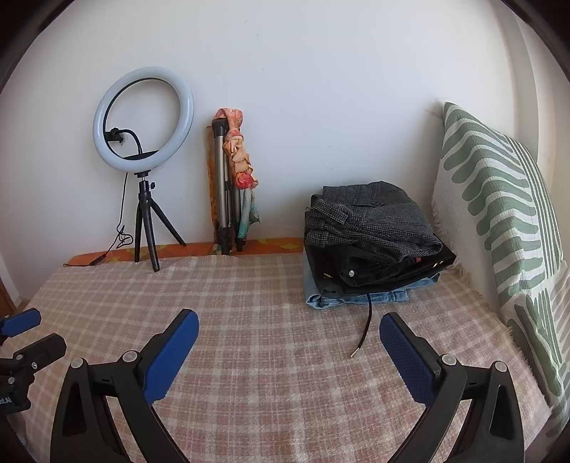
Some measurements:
Looking through the camera, the spot at pixel (358, 162) is about 48.9 centimeters away.
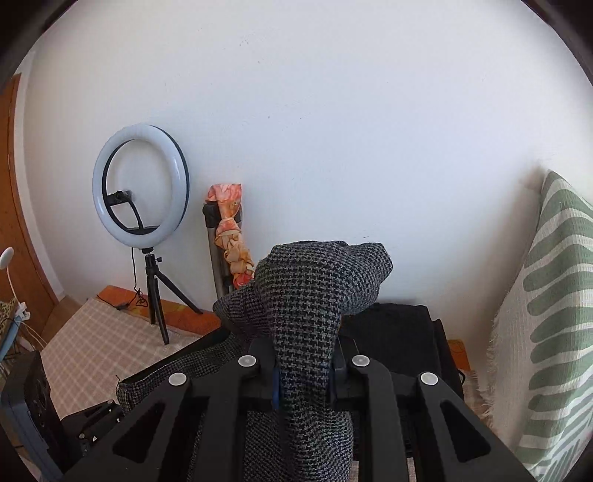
Looking through the camera, the spot at pixel (426, 177) is about 28.3 centimeters away.
